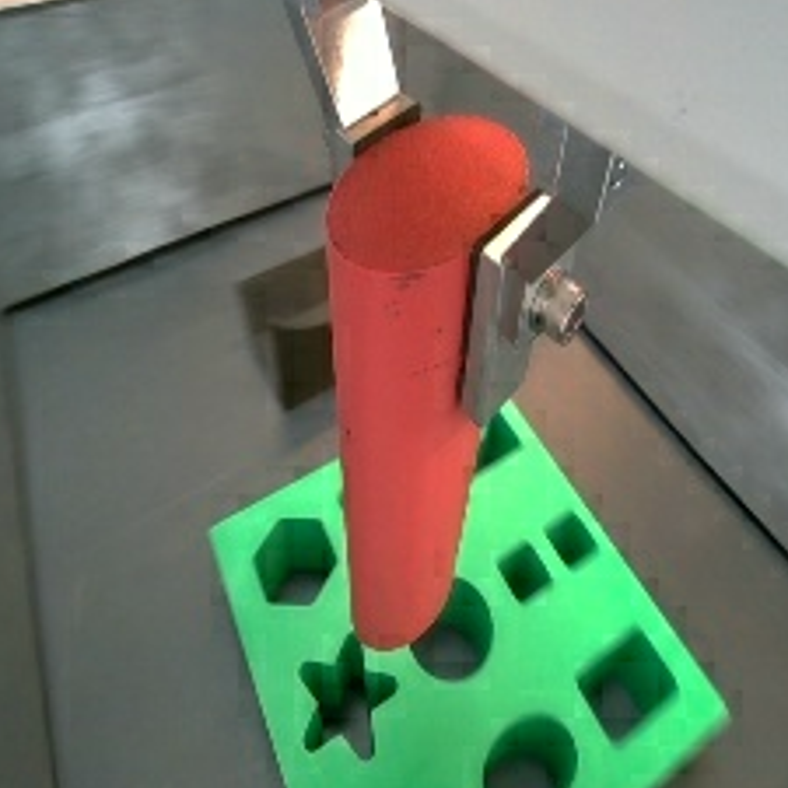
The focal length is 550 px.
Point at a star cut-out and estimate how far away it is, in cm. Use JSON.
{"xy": [344, 695], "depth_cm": 34.7}
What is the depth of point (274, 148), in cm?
62.5
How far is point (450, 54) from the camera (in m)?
0.703
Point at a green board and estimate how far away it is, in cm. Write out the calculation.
Position in the image: (551, 695)
Edge pixels: (269, 729), (652, 604)
Size in pixels = √((652 - 269)² + (729 - 604)²) = 403 px
Actual size ≈ 23.4 cm
Distance from the camera = focal length × actual size / size in pixels = 550 × 23.4 / 403 = 31.9 cm
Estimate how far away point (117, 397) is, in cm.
48.4
